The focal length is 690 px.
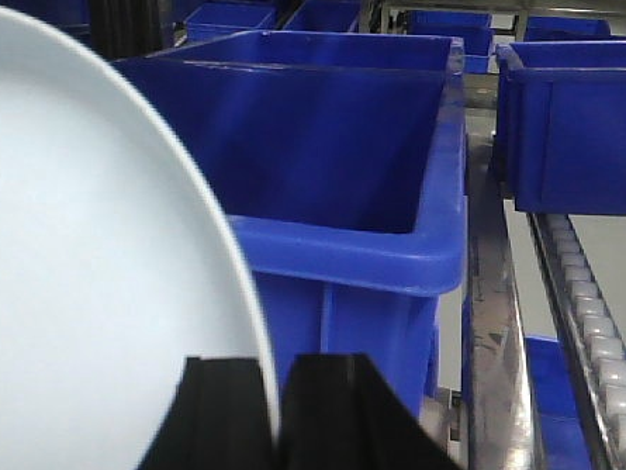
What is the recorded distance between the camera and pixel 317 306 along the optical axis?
0.791 ft

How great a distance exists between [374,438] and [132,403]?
0.08 metres

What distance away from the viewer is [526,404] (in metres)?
0.42

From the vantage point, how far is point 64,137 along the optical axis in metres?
0.14

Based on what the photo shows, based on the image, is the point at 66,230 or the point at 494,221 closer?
the point at 66,230

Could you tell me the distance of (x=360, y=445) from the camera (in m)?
0.10

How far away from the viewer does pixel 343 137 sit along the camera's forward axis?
0.67 m

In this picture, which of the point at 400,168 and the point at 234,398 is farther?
the point at 400,168

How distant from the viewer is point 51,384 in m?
0.15

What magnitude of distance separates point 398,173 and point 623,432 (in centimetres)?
31.4

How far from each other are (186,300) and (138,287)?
1.1 centimetres

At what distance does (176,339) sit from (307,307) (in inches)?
4.02

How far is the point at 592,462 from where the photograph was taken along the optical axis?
43.9cm

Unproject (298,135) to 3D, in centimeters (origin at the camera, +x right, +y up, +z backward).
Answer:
(-1.4, 9.7, -67.7)

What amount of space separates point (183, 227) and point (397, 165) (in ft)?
1.77

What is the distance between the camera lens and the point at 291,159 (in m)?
0.69

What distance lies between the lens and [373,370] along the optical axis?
0.11 meters

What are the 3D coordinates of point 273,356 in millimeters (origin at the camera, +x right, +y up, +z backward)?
(-14, -44, -253)

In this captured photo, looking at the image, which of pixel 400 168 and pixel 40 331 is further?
pixel 400 168

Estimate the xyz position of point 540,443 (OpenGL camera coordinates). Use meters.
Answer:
(0.123, -0.113, -0.392)

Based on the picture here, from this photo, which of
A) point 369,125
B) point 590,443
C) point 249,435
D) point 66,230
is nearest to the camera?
point 249,435

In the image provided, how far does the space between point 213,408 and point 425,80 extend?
57.1 centimetres

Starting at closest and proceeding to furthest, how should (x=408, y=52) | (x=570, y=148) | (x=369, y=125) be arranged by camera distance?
(x=369, y=125) → (x=570, y=148) → (x=408, y=52)
